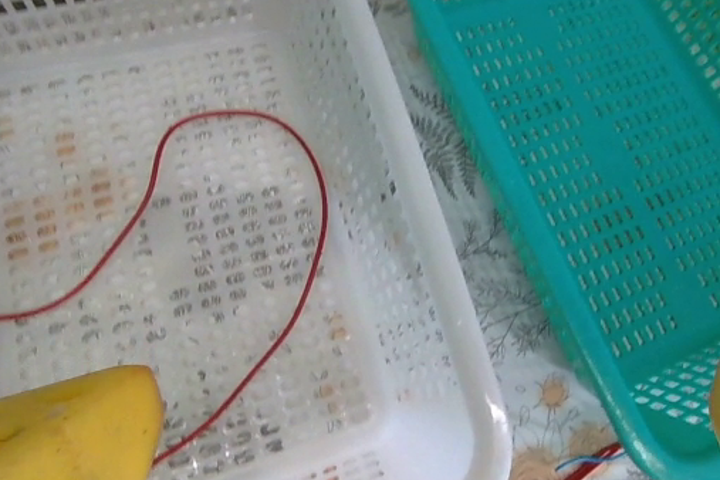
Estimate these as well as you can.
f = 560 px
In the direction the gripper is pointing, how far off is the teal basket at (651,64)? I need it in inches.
14.1 in.
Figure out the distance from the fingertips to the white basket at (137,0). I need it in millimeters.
335 mm.
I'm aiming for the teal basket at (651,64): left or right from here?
Right.
